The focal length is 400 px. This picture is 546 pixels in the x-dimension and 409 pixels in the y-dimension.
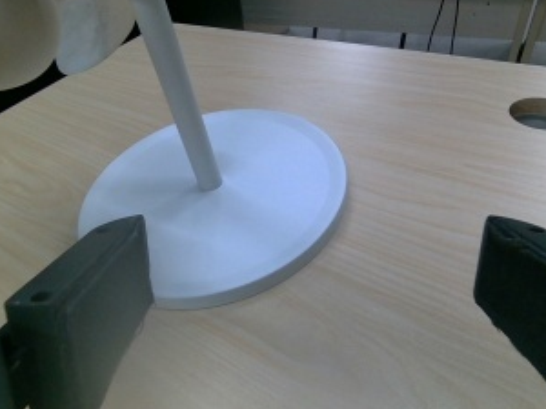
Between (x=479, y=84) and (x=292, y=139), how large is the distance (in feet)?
0.636

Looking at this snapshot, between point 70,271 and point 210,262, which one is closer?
point 70,271

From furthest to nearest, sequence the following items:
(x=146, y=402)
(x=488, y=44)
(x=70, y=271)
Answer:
(x=488, y=44) > (x=146, y=402) > (x=70, y=271)

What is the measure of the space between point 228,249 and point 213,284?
0.089 feet

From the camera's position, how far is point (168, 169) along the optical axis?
1.079 ft

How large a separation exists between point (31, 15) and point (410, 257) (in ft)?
0.789

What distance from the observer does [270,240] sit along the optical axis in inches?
10.05

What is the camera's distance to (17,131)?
1.470 ft

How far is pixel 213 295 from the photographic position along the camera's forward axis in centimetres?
23.4

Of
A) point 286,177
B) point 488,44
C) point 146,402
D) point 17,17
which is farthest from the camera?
point 488,44

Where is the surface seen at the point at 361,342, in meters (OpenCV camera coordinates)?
(0.047, 0.074, 0.209)

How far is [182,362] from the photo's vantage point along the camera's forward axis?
0.217 metres

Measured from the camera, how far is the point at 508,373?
18.7cm

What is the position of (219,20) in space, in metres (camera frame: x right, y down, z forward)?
(-0.165, -0.567, 1.225)

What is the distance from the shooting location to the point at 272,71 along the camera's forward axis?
457mm

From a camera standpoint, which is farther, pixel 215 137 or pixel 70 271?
pixel 215 137

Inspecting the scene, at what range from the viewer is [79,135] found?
1.384ft

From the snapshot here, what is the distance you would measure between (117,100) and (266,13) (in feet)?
4.380

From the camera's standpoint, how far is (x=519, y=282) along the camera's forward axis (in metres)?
0.079

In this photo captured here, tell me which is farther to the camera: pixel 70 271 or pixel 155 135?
pixel 155 135

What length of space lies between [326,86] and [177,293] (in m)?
0.275

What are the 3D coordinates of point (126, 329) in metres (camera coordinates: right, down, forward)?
(-0.030, 0.025, 0.080)

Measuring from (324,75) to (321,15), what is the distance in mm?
1217
